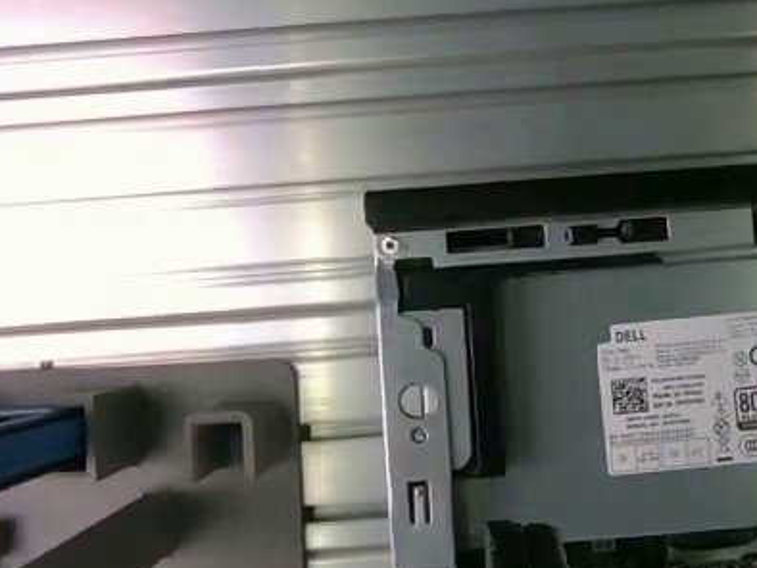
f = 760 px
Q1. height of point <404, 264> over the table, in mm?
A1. Approx. 168 millimetres

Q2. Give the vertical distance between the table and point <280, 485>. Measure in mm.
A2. Approx. 0 millimetres

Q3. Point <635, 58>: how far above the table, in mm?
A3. Approx. 0 millimetres

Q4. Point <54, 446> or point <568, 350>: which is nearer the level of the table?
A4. Point <54, 446>

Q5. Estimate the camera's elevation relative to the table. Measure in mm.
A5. Approx. 375 millimetres

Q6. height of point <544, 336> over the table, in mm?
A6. Approx. 158 millimetres

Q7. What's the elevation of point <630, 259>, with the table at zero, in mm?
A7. Approx. 163 millimetres

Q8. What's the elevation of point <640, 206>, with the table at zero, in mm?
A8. Approx. 169 millimetres

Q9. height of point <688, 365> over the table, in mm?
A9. Approx. 158 millimetres

